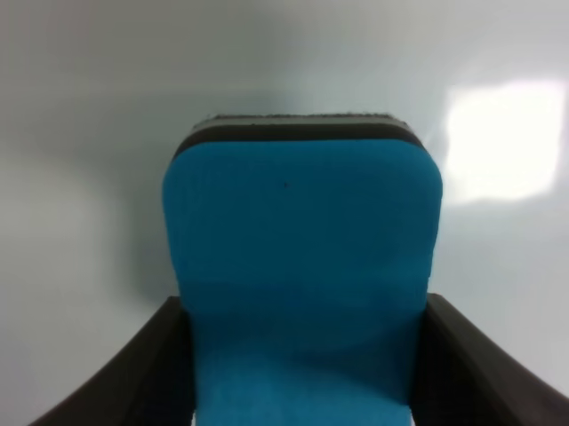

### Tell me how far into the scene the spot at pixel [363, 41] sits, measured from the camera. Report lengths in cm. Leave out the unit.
16.8

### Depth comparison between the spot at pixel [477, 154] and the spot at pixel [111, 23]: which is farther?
spot at pixel [477, 154]

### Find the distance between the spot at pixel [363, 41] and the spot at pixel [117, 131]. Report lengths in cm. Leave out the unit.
8.4

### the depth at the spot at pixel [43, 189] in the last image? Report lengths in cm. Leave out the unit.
18.3

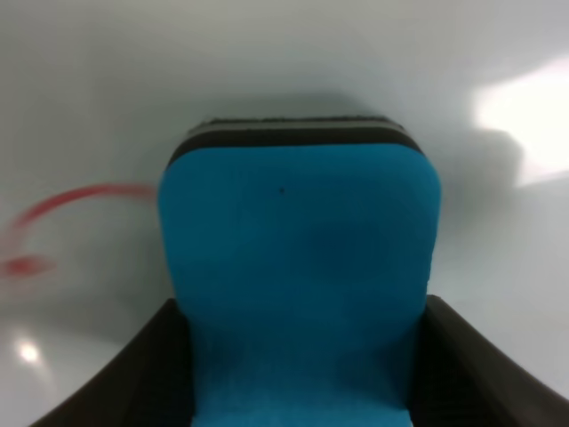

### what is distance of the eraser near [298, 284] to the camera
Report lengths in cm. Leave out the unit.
11.5

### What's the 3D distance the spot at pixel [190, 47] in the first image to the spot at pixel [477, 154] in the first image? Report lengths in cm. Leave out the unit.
10.3

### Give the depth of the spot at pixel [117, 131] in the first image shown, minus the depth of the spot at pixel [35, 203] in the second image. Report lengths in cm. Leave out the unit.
4.1

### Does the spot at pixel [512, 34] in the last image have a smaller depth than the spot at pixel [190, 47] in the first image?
yes

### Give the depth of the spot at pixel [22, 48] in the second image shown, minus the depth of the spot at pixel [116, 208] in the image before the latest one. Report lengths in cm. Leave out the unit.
-6.9

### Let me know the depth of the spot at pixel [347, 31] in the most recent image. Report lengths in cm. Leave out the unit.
11.6

